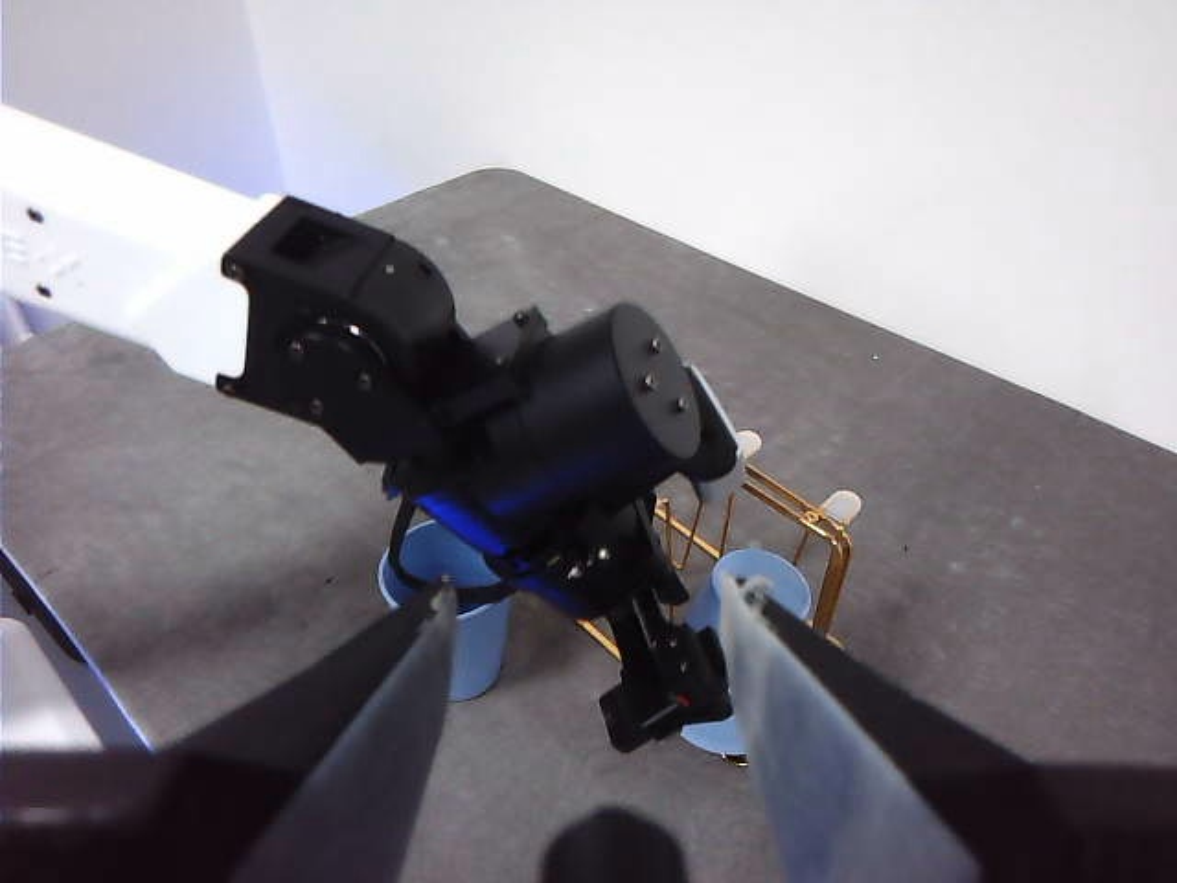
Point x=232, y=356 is 336mm above the table.
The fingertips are 402mm off the table.
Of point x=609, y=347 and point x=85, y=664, point x=609, y=347 is higher.
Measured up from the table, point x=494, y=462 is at 306mm.
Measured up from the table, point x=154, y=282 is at 358mm.
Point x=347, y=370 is 341mm above the table.
